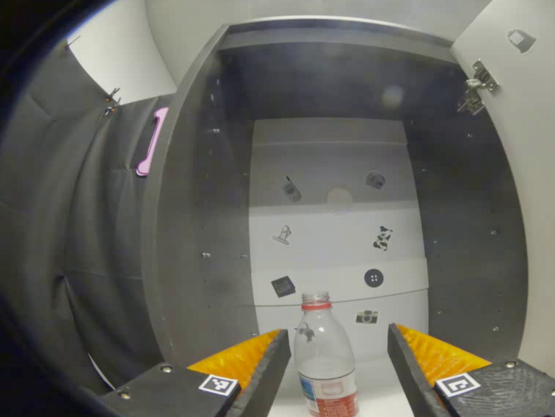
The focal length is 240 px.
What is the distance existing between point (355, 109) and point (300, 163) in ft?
0.519

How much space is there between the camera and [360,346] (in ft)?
0.956

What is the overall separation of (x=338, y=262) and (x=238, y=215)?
16.6 centimetres

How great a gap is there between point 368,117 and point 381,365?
51.4 centimetres

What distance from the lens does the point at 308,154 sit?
39.2 cm

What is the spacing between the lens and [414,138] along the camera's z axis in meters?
0.351

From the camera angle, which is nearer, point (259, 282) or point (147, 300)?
point (147, 300)

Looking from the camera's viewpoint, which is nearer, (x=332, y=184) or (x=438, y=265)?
(x=438, y=265)

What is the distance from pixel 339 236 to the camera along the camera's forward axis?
1.129 ft

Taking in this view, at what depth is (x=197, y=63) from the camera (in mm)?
216

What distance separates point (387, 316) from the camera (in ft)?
0.985

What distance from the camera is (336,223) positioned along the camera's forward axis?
13.79 inches

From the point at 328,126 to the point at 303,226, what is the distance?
217mm

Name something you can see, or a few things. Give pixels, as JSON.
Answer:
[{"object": "dark cabinet", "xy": [193, 237]}, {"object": "bottle", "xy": [327, 365]}, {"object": "pale shelf", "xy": [383, 407]}]

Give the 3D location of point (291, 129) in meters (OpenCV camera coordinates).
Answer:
(0.020, -0.164, 0.412)

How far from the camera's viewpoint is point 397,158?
1.219 ft

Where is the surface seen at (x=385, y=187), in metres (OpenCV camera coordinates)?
(0.177, -0.041, 0.359)

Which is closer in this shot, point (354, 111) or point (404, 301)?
point (404, 301)
